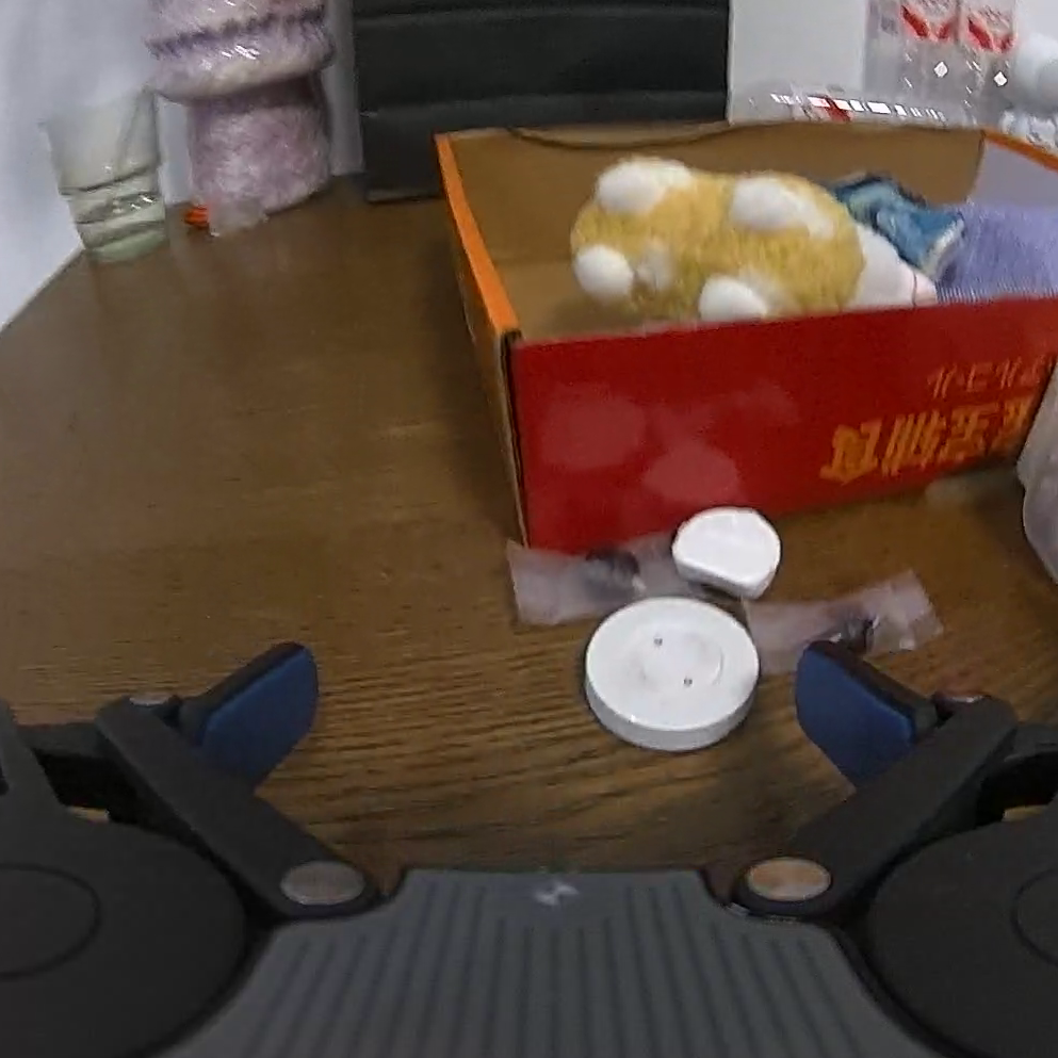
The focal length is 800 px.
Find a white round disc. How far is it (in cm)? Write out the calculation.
Location: (673, 667)
Opposite edges: (585, 674), (758, 674)
Size in the image = 758 - 585 = 173 px
Physical size ≈ 4.1 cm
Distance = focal length × physical size / size in the image = 800 × 4.1 / 173 = 19.0 cm
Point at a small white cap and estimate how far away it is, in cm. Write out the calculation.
Location: (727, 548)
Opposite edges: (678, 531), (777, 564)
Size in the image = √((777 - 678)² + (564 - 531)²) = 104 px
Physical size ≈ 2.8 cm
Distance = focal length × physical size / size in the image = 800 × 2.8 / 104 = 21.5 cm
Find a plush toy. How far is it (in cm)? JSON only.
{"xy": [668, 240], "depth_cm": 24.9}
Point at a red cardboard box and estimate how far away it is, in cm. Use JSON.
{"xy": [627, 427], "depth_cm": 20.1}
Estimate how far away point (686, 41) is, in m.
0.49
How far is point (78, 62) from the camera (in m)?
0.53
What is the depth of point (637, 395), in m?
0.20
